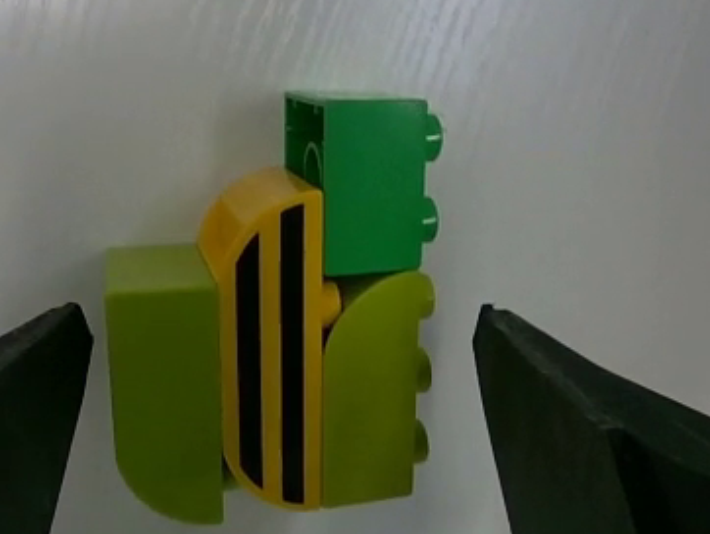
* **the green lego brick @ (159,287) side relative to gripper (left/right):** left
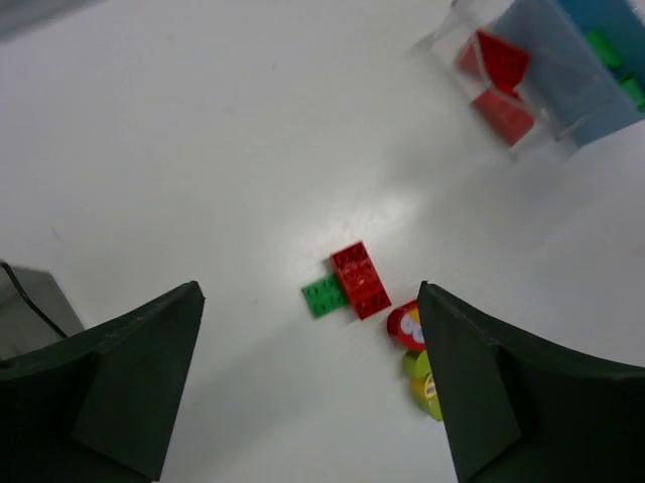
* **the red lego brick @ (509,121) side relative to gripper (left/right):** right
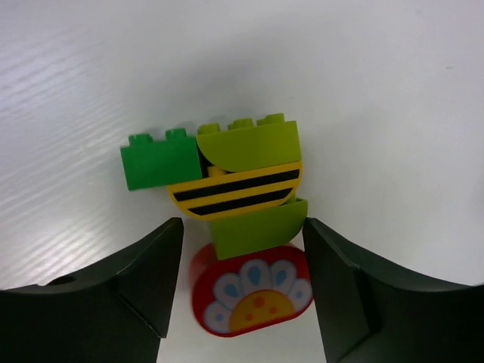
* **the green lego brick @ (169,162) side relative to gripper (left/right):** left
